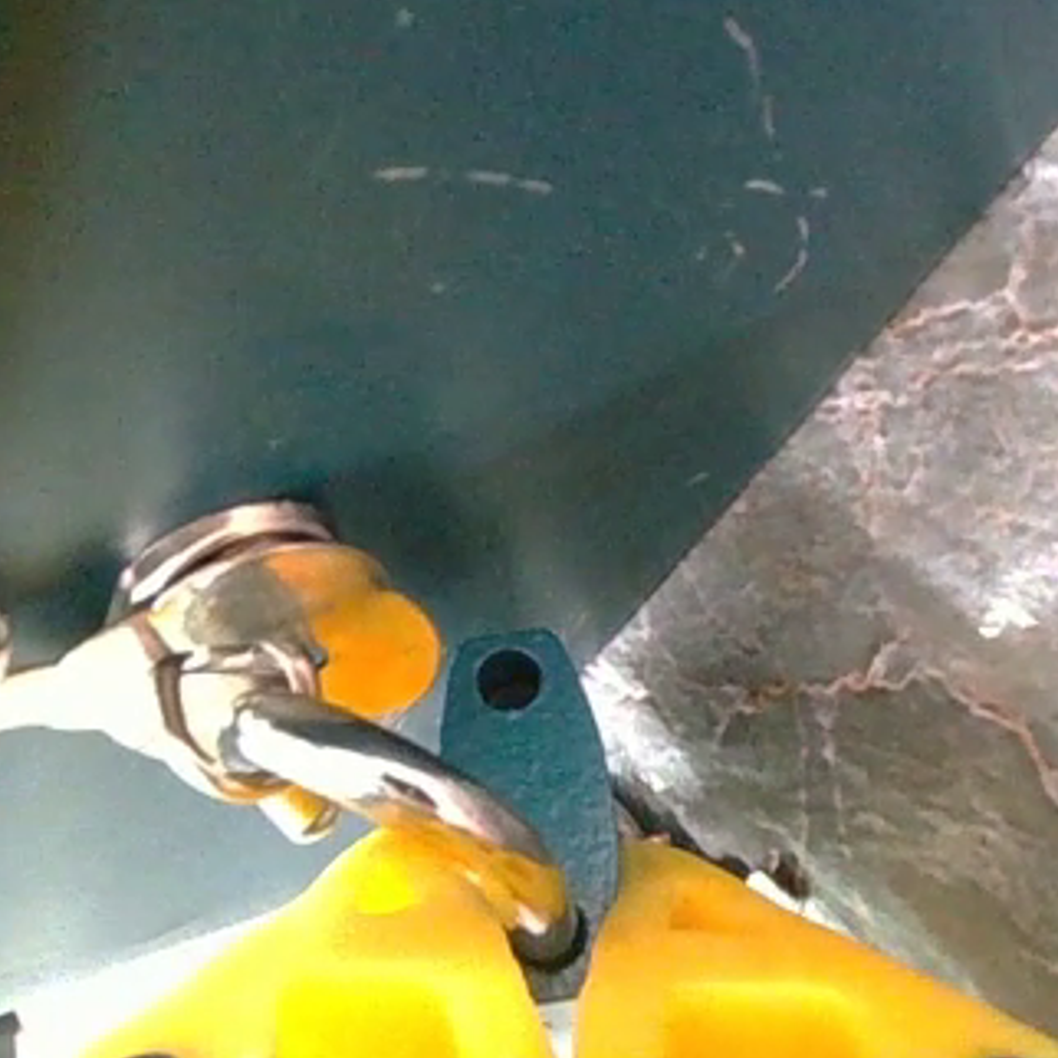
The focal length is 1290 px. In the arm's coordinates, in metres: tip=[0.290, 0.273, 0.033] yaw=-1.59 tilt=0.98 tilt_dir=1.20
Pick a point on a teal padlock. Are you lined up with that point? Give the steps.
Teal padlock: at (517, 724)
Where the gripper would land if lowered straight down: (752, 851)
Offset right in the image ≈ 0.000 m
Offset up in the image ≈ 0.016 m
Image right, in the arm's axes = (cos(yaw), sin(yaw)) = (cos(-1.59), sin(-1.59)) = (-0.019, -1.000)
Image up, in the arm's axes = (-sin(yaw), cos(yaw)) = (1.000, -0.019)
Move = offset right × image right + offset up × image up = 0.000 × (-0.019, -1.000) + 0.016 × (1.000, -0.019) = (0.016, 0.000) m
Target = tip + move = (0.290, 0.273) + (0.016, 0.000) = (0.306, 0.273) m
Distance to move = √(0.016² + 0.000²) = 0.016 m
Lined up (within 0.02 m)? 0.016 < 0.02, so yes
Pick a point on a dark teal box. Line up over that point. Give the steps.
Dark teal box: at (336, 50)
Where the gripper would land if lowered straight down: (752, 851)
Offset right in the image ≈ 0.021 m, after correcting for the viewing angle (in raw pixels, the point is left of the landing spot)
Offset up in the image ≈ 0.056 m
Image right, in the arm's axes = (cos(yaw), sin(yaw)) = (cos(-1.59), sin(-1.59)) = (-0.019, -1.000)
Image up, in the arm's axes = (-sin(yaw), cos(yaw)) = (1.000, -0.019)
Move = offset right × image right + offset up × image up = 0.021 × (-0.019, -1.000) + 0.056 × (1.000, -0.019) = (0.056, -0.022) m
Target = tip + move = (0.290, 0.273) + (0.056, -0.022) = (0.346, 0.251) m
Distance to move = √(0.056² + (-0.022)²) = 0.060 m
Lined up before the move (within 0.02 m)? 0.060 ≥ 0.02, so no
